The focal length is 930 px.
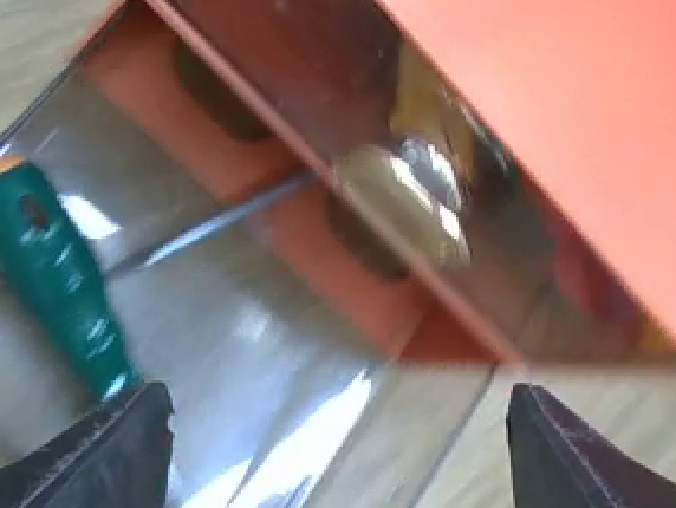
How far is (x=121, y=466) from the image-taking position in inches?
4.69

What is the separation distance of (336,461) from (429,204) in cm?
15.1

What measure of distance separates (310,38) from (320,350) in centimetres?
14.6

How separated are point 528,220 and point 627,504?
14.6 cm

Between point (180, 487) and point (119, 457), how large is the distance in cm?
20.0

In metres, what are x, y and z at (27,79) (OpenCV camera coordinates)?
(-0.099, -0.055, 0.300)

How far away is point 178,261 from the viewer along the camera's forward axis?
31.8 centimetres

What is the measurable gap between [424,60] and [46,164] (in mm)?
151

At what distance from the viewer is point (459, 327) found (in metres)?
0.33

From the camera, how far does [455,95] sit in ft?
0.67

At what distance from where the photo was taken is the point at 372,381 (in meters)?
0.35

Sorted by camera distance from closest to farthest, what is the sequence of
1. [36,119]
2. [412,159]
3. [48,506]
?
1. [48,506]
2. [412,159]
3. [36,119]

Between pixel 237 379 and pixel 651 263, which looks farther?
pixel 237 379

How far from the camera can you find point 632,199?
0.736 feet

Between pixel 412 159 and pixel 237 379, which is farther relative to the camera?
pixel 237 379

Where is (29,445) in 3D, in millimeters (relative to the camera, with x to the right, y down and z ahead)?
(-96, 60, 289)

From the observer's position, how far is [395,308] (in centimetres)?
35.3

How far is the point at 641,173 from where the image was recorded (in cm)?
22.7

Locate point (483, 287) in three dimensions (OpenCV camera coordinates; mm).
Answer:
(43, 10, 269)

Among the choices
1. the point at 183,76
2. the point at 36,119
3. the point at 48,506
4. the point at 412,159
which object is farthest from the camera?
the point at 183,76

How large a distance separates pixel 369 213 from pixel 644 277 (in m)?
0.07

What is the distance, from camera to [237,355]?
32.6 cm
